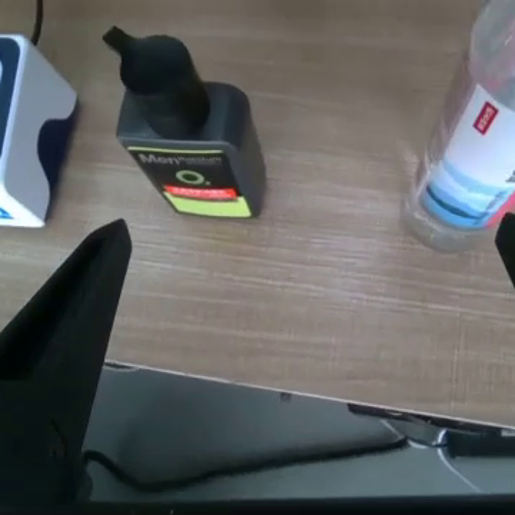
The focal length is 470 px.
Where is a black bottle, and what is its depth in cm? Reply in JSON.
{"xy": [185, 126], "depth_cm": 22.3}
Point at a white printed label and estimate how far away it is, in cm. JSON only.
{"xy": [502, 142], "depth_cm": 16.9}
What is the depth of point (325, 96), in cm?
35.8
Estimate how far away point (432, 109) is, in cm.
34.7
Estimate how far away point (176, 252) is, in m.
0.330
